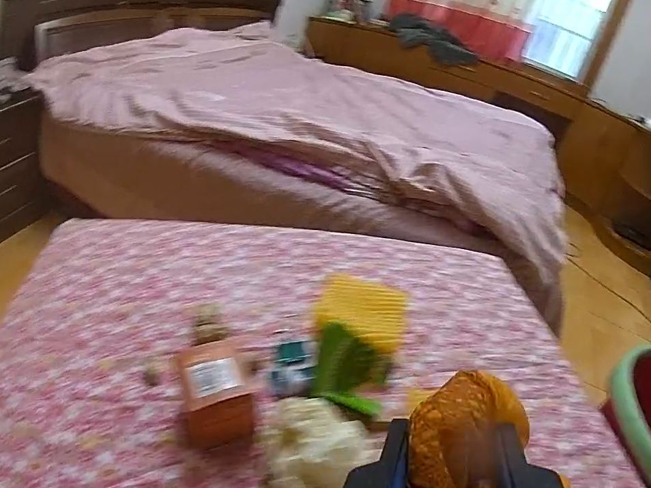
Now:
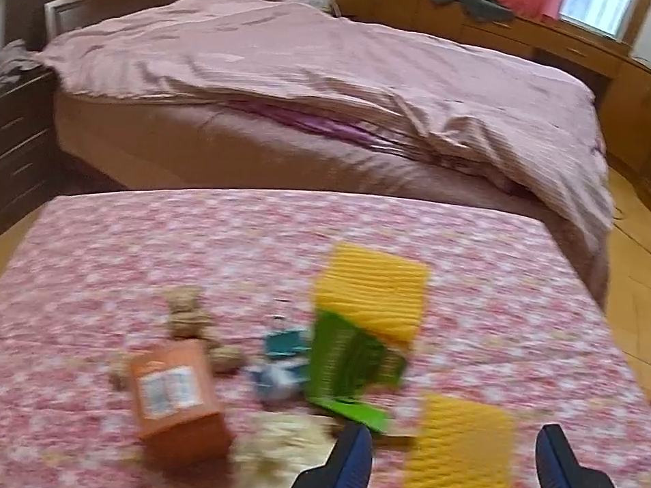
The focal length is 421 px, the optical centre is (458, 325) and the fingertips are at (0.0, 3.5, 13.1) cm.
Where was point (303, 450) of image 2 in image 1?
[323, 421]
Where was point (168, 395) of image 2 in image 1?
[212, 380]
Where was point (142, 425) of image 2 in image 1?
[185, 406]
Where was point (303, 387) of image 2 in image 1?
[311, 384]
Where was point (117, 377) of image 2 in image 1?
[150, 374]
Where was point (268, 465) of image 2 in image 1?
[291, 435]
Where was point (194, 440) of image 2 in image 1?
[229, 419]
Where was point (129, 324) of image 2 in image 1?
[155, 333]
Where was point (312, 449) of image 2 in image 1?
[330, 422]
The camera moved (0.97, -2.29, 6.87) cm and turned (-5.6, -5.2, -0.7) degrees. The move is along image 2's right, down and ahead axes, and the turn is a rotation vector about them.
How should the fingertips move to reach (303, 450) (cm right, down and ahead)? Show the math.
Same point in image 1: (323, 421)
Lens distortion: significant, but it mostly cancels in the depth
With the camera's turn undone = (323, 421) rotated by (5.6, 5.2, 0.7) degrees = (365, 375)
Disparity in y = 375 - 450 = -75 px
Pixels from centre = 375 - 325 = 50 px
Depth = (focal length · move down - pixels from centre · move ahead) / disparity = (421 · (-2.29) - 50 · 6.87) / (-75) = (-964.09 - 343.5) / (-75) = -1307.59 / (-75) = 17.4 cm
Right of the camera ≈ -7.0 cm
Down from the camera ≈ 5.6 cm
Offset = (right, down, depth) - fingertips = (-7.0, 5.6, 17.4) - (0.0, 3.5, 13.1) = (-7.0, 2.1, 4.3) cm
Would the fingertips close on that exact spot? no
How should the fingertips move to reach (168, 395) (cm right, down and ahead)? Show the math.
Same point in image 1: (212, 380)
Lens distortion: too large to triangulate
Depth ≈ 15.4 cm
Right of the camera ≈ -13.0 cm
Down from the camera ≈ 3.2 cm
Offset = (right, down, depth) - fingertips = (-13.0, 3.2, 15.4) - (0.0, 3.5, 13.1) = (-13.0, -0.3, 2.3) cm
Would the fingertips close on that exact spot? no
